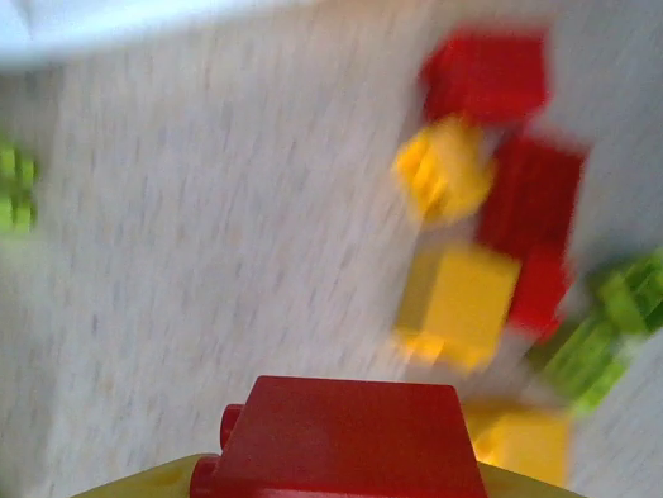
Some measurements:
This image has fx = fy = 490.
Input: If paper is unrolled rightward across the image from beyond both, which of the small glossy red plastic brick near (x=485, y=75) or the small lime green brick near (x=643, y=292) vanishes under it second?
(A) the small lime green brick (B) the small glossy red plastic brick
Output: A
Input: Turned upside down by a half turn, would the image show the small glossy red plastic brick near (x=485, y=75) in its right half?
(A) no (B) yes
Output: A
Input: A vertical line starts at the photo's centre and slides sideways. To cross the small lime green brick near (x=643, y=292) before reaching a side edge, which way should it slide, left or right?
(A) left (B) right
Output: B
